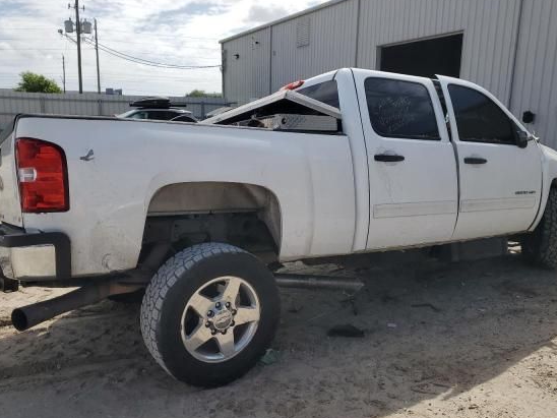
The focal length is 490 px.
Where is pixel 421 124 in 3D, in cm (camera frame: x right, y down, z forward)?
(114, -67, 397)

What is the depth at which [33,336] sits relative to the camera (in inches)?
143

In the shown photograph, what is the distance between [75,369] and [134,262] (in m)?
0.97

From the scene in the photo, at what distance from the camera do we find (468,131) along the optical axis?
4.27 m

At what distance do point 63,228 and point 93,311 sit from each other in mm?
1837

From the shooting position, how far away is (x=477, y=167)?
4140 mm

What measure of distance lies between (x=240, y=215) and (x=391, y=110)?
143 cm

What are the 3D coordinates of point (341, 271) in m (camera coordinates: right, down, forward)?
(0.65, 0.64, 5.09)

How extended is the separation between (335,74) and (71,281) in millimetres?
2388

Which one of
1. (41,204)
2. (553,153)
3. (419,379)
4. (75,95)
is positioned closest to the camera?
(41,204)

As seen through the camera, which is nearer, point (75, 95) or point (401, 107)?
point (401, 107)

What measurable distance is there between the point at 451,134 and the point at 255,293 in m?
2.23

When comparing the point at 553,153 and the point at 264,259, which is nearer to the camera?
the point at 264,259

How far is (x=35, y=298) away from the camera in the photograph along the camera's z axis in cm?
430

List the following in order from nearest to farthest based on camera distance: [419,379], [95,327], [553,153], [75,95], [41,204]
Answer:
[41,204], [419,379], [95,327], [553,153], [75,95]

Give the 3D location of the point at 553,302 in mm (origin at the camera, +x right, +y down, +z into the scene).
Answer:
(2436, 829, 4379)

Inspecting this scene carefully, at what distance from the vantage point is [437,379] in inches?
120

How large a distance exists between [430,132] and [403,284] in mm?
1639

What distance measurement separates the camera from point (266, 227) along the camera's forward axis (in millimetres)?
3495

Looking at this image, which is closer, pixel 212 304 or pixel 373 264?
pixel 212 304

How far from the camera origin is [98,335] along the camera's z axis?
367 cm

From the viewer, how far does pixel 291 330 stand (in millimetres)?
3814

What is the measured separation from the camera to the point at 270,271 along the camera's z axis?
340cm
